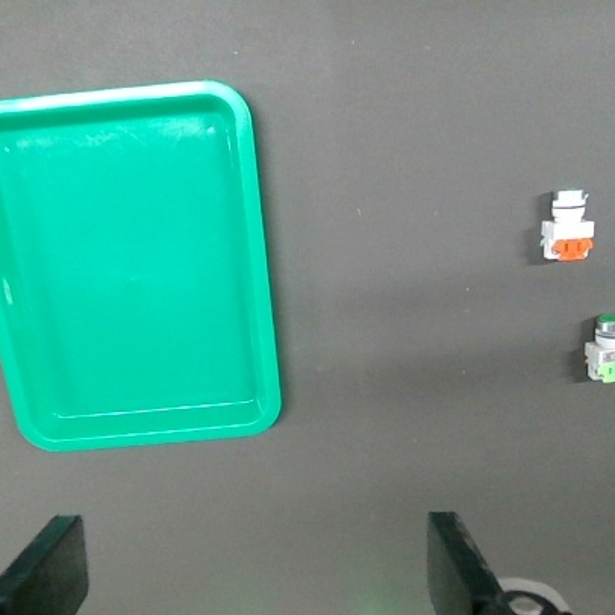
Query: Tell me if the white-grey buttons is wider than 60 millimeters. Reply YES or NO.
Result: NO
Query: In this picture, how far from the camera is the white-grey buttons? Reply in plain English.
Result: Looks like 533 millimeters.
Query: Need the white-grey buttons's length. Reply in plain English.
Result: It's 64 millimeters long.
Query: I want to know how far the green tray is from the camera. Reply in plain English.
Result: About 562 millimeters.
